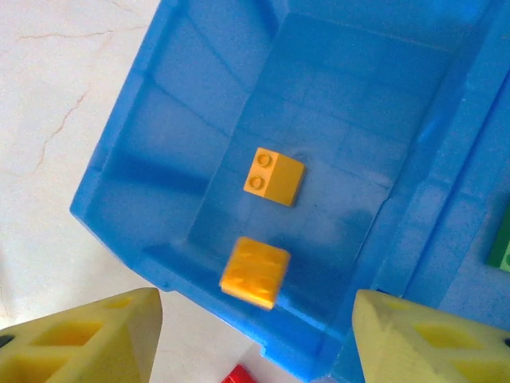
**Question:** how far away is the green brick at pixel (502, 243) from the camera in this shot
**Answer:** 7.0 inches

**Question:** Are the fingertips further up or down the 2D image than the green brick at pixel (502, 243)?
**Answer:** down

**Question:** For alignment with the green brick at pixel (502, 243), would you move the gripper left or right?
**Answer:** right

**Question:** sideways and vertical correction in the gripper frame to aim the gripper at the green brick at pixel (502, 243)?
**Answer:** right 5.6 inches, down 1.4 inches

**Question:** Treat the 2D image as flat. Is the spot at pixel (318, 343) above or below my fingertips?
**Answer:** below

